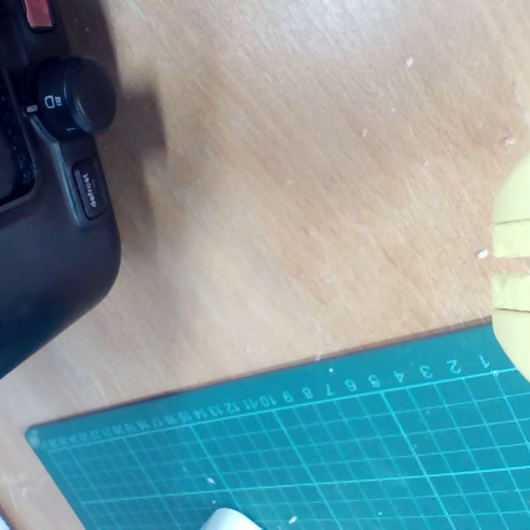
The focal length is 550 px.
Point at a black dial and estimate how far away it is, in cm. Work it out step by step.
Location: (75, 83)
Edges: (37, 104), (114, 90)
Apparent span = sqrt((114 - 37)^2 + (104 - 90)^2) = 78 px
Actual span ≈ 3.8 cm
Distance = focal length * actual span / apparent span = 550 * 3.8 / 78 = 26.8 cm
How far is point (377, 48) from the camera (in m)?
0.24
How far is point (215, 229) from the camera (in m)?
0.32
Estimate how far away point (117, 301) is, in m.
0.39
